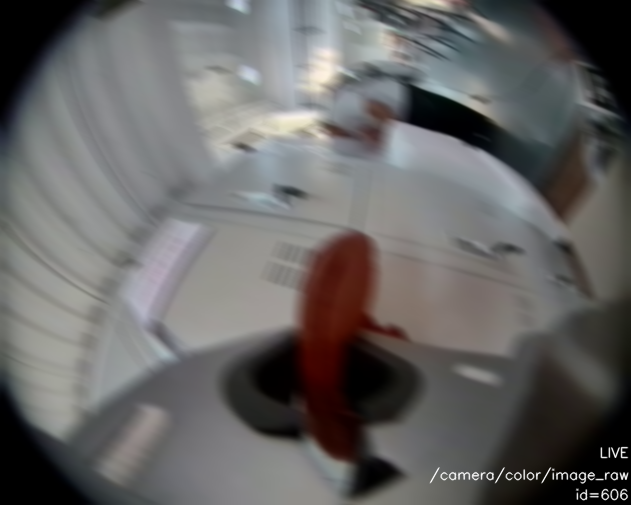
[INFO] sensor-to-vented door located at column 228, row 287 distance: 18.2 cm
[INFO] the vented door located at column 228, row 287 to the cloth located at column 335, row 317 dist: 16.8 cm
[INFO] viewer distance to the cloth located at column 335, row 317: 7.7 cm
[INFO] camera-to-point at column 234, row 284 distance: 18.4 cm
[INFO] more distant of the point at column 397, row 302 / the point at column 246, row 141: the point at column 246, row 141
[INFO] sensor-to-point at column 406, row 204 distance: 26.3 cm
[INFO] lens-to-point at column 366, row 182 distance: 30.5 cm
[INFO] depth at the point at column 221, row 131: 268.4 cm
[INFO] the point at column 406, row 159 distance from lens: 37.3 cm
